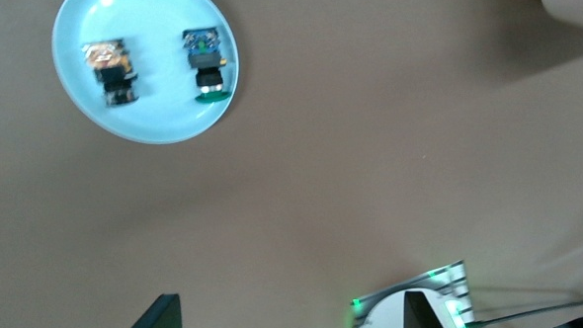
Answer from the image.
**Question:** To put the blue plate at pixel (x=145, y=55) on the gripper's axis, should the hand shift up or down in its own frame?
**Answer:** up

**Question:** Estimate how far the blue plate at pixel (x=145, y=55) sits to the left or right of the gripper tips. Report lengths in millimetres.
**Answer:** left by 181 millimetres

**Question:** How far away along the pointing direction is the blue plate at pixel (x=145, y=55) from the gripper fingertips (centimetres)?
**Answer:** 26.9 centimetres

